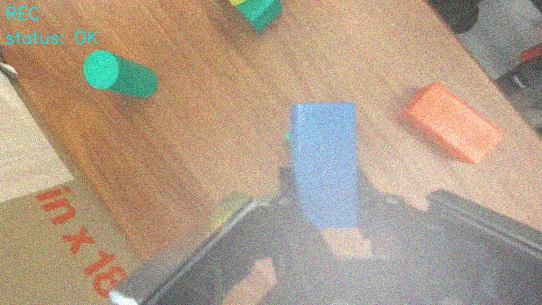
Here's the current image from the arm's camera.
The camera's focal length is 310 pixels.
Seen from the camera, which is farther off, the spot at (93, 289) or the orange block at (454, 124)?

spot at (93, 289)

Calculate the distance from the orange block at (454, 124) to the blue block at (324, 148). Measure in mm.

123

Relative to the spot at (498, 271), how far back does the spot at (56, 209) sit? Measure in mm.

179

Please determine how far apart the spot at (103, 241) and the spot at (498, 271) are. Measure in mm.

307

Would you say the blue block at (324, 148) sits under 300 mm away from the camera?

Yes

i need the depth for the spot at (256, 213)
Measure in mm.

129

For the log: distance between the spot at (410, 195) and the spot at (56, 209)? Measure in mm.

313

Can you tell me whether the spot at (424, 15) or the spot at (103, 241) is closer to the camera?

spot at (424, 15)

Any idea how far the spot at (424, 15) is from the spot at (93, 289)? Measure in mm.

361

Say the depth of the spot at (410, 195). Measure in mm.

261

